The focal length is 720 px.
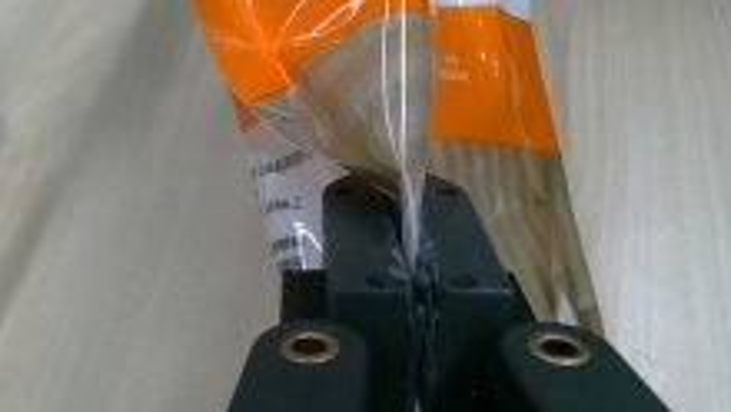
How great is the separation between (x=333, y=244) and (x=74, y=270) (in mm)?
144

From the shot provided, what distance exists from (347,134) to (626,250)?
0.133m

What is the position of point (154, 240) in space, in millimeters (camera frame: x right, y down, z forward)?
(-64, 11, 216)

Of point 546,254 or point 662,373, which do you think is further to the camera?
point 662,373

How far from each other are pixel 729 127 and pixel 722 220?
4.0 centimetres

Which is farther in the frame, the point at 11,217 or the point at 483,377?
the point at 11,217

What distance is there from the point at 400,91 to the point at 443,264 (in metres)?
0.033

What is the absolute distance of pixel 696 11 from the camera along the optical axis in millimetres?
283

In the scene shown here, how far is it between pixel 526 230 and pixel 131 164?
5.39 inches

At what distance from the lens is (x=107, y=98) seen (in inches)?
9.82

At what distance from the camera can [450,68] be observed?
0.156m

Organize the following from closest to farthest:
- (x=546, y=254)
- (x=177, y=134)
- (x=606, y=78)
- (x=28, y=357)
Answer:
(x=546, y=254) < (x=28, y=357) < (x=177, y=134) < (x=606, y=78)

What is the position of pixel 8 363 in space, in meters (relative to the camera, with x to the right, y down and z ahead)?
(-0.098, 0.043, 0.192)

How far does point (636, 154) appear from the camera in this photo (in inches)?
9.45

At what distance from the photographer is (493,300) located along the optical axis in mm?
83

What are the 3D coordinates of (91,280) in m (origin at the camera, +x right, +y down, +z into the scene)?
(-0.081, 0.022, 0.208)

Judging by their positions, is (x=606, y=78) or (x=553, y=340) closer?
(x=553, y=340)

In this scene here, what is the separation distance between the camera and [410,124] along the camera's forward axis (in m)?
0.107

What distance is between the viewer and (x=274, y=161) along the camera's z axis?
0.448ft

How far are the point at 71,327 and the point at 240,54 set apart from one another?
0.363 ft

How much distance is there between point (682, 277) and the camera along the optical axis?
8.44 inches

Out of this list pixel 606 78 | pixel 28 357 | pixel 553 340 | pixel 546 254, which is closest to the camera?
pixel 553 340

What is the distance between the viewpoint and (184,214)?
22.2 centimetres
